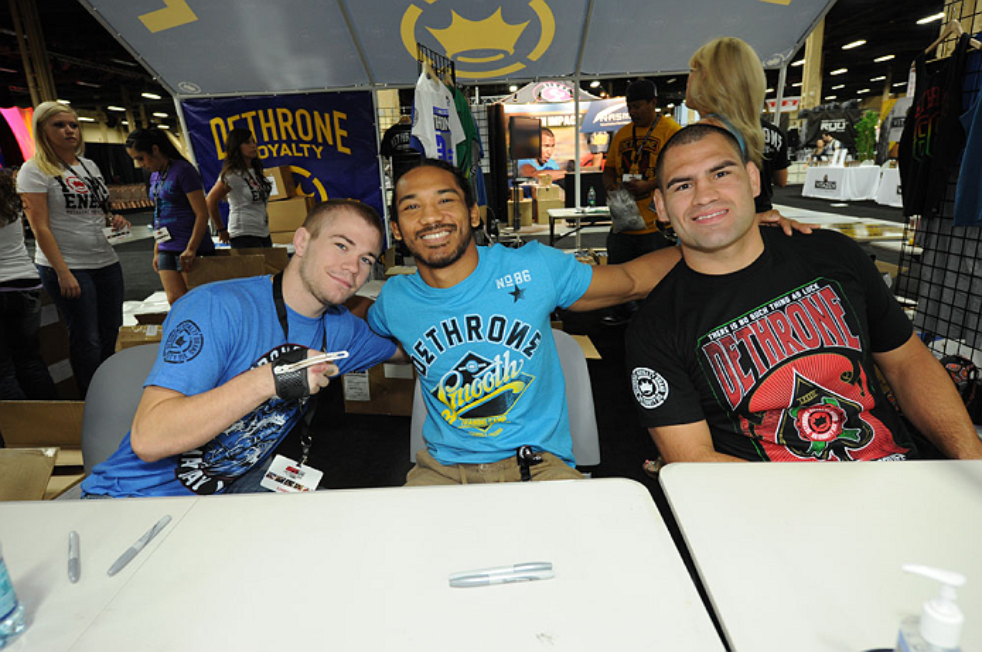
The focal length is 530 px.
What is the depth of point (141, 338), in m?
2.792
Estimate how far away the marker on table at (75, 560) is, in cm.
87.3
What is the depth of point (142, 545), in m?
0.898
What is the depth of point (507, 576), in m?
0.815
